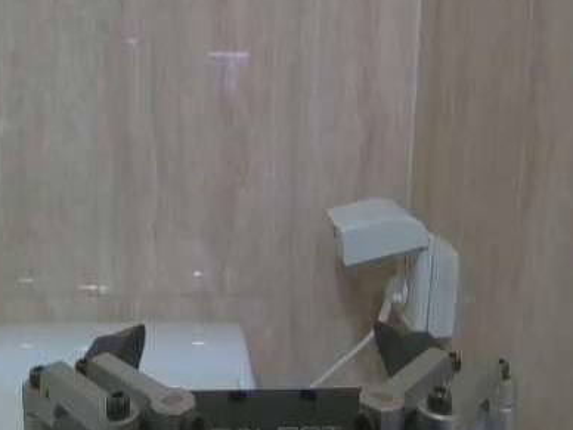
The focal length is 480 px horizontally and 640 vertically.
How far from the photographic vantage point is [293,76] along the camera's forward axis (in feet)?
2.379

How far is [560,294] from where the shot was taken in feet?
1.565

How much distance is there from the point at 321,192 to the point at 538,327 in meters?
0.339

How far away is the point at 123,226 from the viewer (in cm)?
70.4

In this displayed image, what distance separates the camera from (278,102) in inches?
28.59

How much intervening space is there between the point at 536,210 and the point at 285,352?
15.94 inches

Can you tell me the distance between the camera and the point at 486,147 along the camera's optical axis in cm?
58.9

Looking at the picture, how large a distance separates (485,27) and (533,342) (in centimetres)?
27.8

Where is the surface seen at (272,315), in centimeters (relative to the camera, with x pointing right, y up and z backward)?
(-2.5, -11.8, -76.5)

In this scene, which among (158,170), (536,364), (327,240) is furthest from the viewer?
(327,240)

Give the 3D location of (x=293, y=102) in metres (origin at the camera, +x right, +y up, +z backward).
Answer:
(0.008, 0.129, -0.731)

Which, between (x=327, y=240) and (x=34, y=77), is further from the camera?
(x=327, y=240)

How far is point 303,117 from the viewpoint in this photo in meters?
0.737

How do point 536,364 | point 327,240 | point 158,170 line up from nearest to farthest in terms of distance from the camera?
point 536,364 < point 158,170 < point 327,240

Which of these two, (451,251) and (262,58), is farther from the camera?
(262,58)

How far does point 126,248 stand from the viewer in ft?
2.328

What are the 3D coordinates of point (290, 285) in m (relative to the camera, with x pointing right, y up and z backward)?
(0.003, -0.083, -0.766)

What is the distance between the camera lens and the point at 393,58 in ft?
2.462

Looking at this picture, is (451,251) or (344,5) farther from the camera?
(344,5)

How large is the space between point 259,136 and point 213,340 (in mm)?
246

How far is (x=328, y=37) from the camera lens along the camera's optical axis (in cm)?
72.8

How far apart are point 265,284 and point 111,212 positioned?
250 mm

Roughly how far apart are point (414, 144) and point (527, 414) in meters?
0.346
